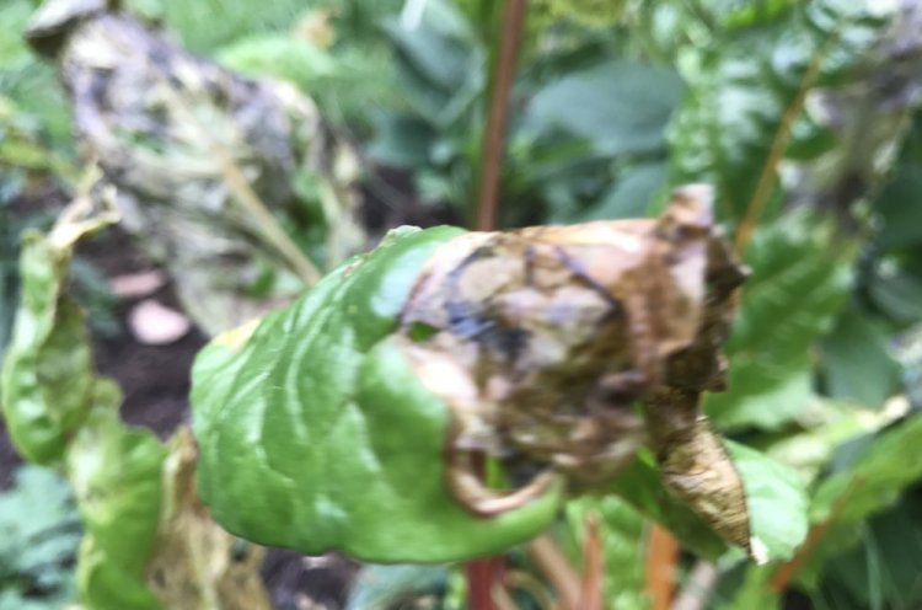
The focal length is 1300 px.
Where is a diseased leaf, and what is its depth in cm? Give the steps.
Pixel: (473, 388)
Endpoints: (203, 456), (729, 319)
Size in pixels = √((729 - 203)² + (456 - 319)²) = 544 px
Actual size ≈ 15.0 cm
Depth = focal length · actual size / size in pixels = 1300 · 15.0 / 544 = 35.8 cm
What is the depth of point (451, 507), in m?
0.356
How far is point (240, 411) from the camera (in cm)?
39.8
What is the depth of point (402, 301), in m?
0.366
